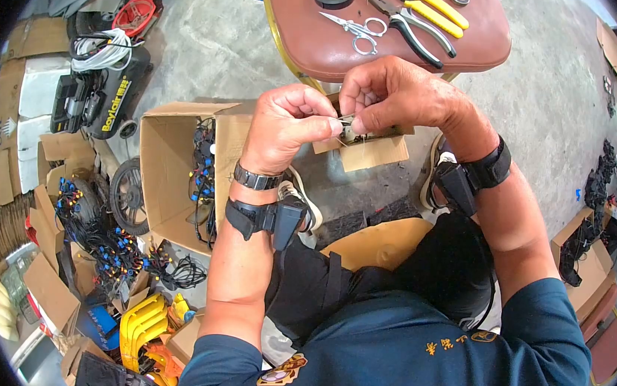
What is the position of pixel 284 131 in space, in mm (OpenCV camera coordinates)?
(-23, -59, 215)

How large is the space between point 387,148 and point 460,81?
389 mm

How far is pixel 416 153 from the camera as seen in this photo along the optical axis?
2.294 ft

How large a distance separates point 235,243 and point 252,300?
94mm

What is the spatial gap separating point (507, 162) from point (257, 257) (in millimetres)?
325

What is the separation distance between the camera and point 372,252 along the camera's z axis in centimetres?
50.2

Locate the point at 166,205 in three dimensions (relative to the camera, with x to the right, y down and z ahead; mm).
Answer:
(-534, 44, 737)

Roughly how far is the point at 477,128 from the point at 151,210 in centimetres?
88.2

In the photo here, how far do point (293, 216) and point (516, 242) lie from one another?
284 mm

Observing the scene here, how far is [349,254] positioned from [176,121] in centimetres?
72.3

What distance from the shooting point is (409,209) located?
2.080 ft

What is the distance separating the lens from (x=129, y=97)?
782 mm

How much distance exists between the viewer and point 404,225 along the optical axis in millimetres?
495

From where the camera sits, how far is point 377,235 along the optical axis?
514 mm

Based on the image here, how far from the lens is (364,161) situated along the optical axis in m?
0.63

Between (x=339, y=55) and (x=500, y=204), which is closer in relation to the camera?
(x=500, y=204)

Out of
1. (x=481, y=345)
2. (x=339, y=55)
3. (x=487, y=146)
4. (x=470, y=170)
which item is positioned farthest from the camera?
(x=339, y=55)

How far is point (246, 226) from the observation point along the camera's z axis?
254 millimetres

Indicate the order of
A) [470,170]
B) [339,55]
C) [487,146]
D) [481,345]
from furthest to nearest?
[339,55], [470,170], [487,146], [481,345]

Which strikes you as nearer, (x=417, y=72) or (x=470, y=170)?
(x=417, y=72)

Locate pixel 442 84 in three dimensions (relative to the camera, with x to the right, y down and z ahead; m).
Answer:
(0.129, -0.107, 0.177)

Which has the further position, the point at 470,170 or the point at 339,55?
the point at 339,55

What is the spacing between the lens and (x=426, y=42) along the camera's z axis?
0.23 meters
